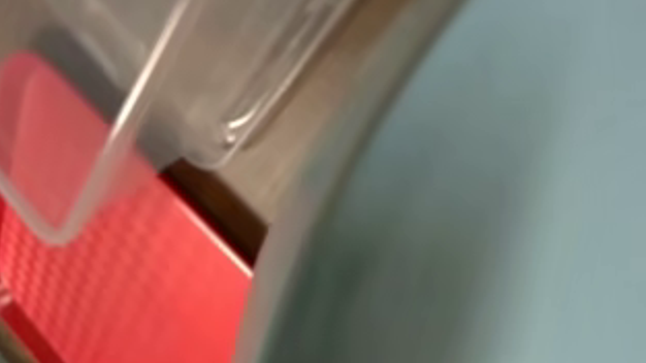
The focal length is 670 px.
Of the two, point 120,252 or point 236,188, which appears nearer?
point 236,188

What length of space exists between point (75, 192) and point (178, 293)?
15.1cm

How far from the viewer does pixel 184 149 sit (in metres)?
0.320

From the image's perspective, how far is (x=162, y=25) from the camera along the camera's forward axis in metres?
0.325

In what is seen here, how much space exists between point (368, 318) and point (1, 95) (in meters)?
0.248

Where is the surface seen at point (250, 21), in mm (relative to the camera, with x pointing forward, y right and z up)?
(274, -30, 65)

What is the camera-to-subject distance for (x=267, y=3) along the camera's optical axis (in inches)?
10.54

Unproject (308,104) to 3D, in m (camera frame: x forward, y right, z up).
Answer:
(0.296, -0.008, 0.034)

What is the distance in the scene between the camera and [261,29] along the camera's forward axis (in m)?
0.279

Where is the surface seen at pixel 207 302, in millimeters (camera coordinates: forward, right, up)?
(399, -71, -73)

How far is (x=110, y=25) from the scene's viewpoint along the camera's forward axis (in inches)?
13.62

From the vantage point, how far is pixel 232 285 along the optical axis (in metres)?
0.377

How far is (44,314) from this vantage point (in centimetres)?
54.1

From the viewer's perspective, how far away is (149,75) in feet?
0.648

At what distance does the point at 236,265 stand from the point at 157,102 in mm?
150

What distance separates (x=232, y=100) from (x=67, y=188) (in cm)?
8.6

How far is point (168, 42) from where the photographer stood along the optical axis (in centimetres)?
18.7

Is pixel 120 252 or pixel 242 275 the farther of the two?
pixel 120 252

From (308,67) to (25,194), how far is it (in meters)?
0.131
